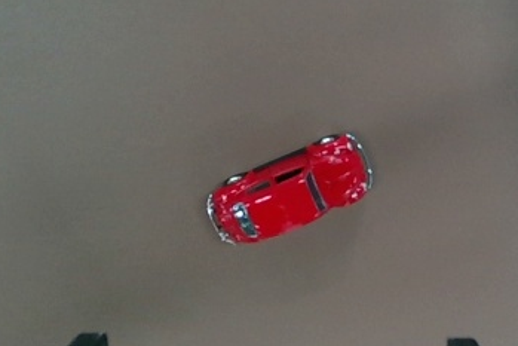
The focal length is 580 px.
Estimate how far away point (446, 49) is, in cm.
39.4
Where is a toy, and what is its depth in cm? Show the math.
Location: (288, 190)
Edges: (213, 224), (365, 160)
Size in pixels = √((365 - 213)² + (224 - 160)²) = 165 px
Actual size ≈ 11.1 cm
Distance = focal length × actual size / size in pixels = 580 × 11.1 / 165 = 39.0 cm
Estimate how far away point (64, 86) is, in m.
0.366
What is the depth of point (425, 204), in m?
0.420
